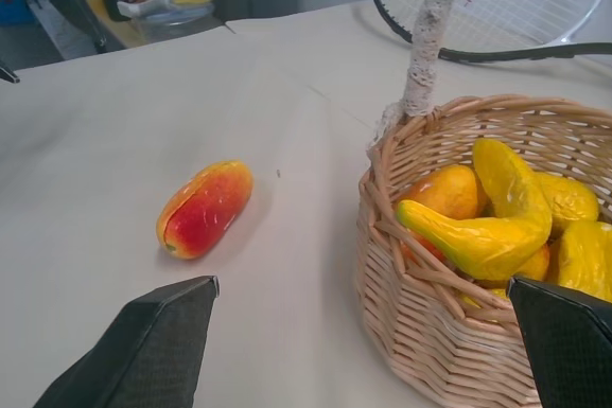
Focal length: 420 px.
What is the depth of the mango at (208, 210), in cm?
30.1
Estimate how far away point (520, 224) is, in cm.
22.4
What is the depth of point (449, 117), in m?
0.283
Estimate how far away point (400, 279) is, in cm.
19.9
